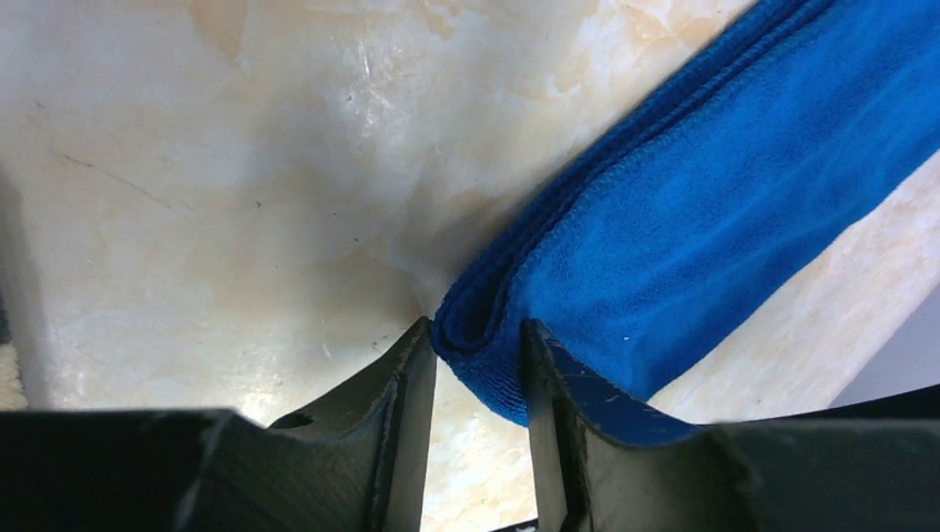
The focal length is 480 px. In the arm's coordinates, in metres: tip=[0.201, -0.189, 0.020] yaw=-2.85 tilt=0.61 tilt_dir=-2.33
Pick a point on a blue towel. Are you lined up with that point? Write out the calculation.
Blue towel: pixel (772, 143)
Spot straight below the gripper: (478, 328)
Gap right in the image ~ 0.126 m
Gap up in the image ~ 0.038 m
Image right, in the arm's axes = (cos(yaw), sin(yaw)) = (cos(-2.85), sin(-2.85)) = (-0.958, -0.287)
Image up, in the arm's axes = (-sin(yaw), cos(yaw)) = (0.287, -0.958)
Move = gap right * image right + gap up * image up = 0.126 * (-0.958, -0.287) + 0.038 * (0.287, -0.958) = (-0.110, -0.073) m
Target = tip + move = (0.201, -0.189) + (-0.110, -0.073) = (0.091, -0.262) m
Distance to move = sqrt((-0.110)**2 + (-0.073)**2) = 0.132 m
Lined up (within 0.02 m)? 0.132 >= 0.02, so no
